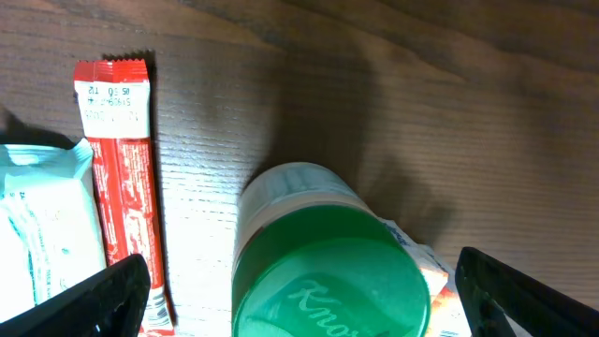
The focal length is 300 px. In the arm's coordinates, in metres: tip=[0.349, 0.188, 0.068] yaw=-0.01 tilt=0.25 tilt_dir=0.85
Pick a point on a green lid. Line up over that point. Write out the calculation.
Green lid: pixel (329, 281)
Spot straight below the gripper: (296, 278)
Offset right in the image ≈ 0.008 m
Offset up in the image ≈ 0.004 m
Image right, in the arm's axes = (cos(yaw), sin(yaw)) = (cos(-0.01), sin(-0.01)) = (1.000, -0.010)
Image up, in the arm's axes = (-sin(yaw), cos(yaw)) = (0.010, 1.000)
Move = offset right · image right + offset up · image up = 0.008 · (1.000, -0.010) + 0.004 · (0.010, 1.000) = (0.008, 0.004) m
Goal = tip + move = (0.349, 0.188) + (0.008, 0.004) = (0.357, 0.192) m
Distance to move = √(0.008² + 0.004²) = 0.009 m
Lined up to begin with (within 0.02 m)? 0.009 < 0.02, so yes
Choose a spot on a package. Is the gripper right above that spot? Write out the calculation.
Package: pixel (51, 234)
Spot straight below the gripper: (296, 278)
Offset right in the image ≈ -0.105 m
Offset up in the image ≈ -0.007 m, ignoring height (the point only appears above the landing spot because of the viewpoint)
Image right, in the arm's axes = (cos(yaw), sin(yaw)) = (cos(-0.01), sin(-0.01)) = (1.000, -0.010)
Image up, in the arm's axes = (-sin(yaw), cos(yaw)) = (0.010, 1.000)
Move = offset right · image right + offset up · image up = -0.105 · (1.000, -0.010) + (-0.007) · (0.010, 1.000) = (-0.105, -0.006) m
Goal = tip + move = (0.349, 0.188) + (-0.105, -0.006) = (0.244, 0.182) m
Distance to move = √((-0.105)² + (-0.006)²) = 0.105 m
Lined up (within 0.02 m)? 0.105 ≥ 0.02, so no
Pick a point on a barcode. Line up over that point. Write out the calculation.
Barcode: pixel (156, 318)
Spot straight below the gripper: (296, 278)
Offset right in the image ≈ -0.068 m
Offset up in the image ≈ -0.069 m
Image right, in the arm's axes = (cos(yaw), sin(yaw)) = (cos(-0.01), sin(-0.01)) = (1.000, -0.010)
Image up, in the arm's axes = (-sin(yaw), cos(yaw)) = (0.010, 1.000)
Move = offset right · image right + offset up · image up = -0.068 · (1.000, -0.010) + (-0.069) · (0.010, 1.000) = (-0.069, -0.068) m
Goal = tip + move = (0.349, 0.188) + (-0.069, -0.068) = (0.280, 0.120) m
Distance to move = √((-0.069)² + (-0.068)²) = 0.097 m
Lined up to begin with (within 0.02 m)? 0.097 ≥ 0.02, so no
